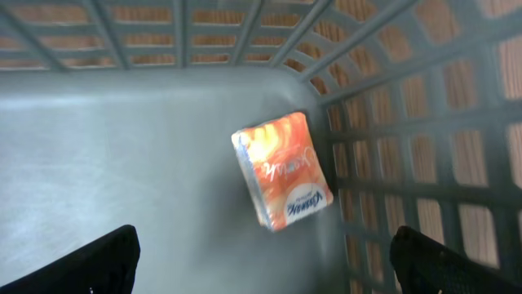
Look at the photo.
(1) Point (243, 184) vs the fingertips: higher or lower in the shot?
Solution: higher
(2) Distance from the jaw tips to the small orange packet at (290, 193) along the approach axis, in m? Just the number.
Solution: 0.08
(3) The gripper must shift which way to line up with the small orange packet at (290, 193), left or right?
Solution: right
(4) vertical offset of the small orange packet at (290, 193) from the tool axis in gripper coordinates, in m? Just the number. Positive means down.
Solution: 0.04
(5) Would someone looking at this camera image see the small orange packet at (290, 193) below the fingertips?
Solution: no
